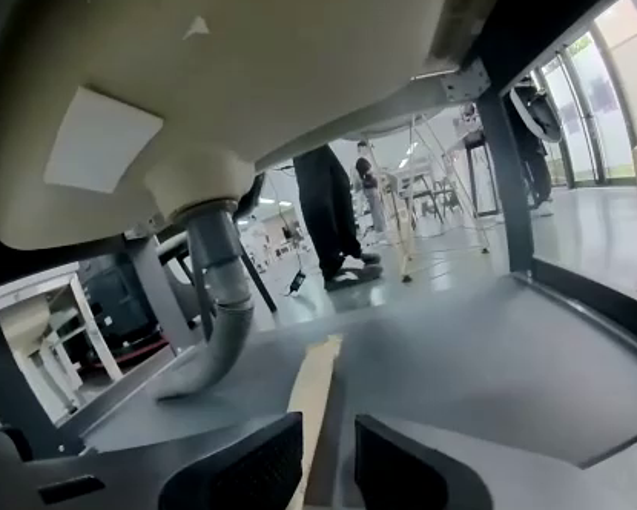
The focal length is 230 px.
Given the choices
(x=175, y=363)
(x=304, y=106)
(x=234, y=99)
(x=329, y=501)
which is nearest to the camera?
(x=329, y=501)

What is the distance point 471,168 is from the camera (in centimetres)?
193.4

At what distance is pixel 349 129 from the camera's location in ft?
0.948

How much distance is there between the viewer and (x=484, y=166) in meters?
1.823

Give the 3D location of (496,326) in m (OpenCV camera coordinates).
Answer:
(0.167, 0.060, 0.177)

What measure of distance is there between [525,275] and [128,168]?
1.427 ft

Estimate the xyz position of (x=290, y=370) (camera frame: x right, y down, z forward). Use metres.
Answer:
(-0.031, 0.124, 0.229)

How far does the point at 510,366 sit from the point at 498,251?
92.1cm

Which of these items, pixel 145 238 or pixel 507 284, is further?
pixel 145 238

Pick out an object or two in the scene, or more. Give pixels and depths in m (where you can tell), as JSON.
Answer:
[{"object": "grey shelf", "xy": [508, 352], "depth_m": 0.139}, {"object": "pale flat strip", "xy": [320, 374]}, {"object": "drain pipe", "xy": [223, 306], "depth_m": 0.184}]

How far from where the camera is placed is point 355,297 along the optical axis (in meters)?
0.832

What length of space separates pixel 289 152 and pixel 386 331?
0.248 m

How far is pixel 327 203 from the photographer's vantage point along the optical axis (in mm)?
978

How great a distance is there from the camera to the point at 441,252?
3.554 feet

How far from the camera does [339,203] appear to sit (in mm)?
1057

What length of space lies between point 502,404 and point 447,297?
190mm

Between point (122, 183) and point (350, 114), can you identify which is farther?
point (350, 114)

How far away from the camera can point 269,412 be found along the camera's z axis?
169 mm
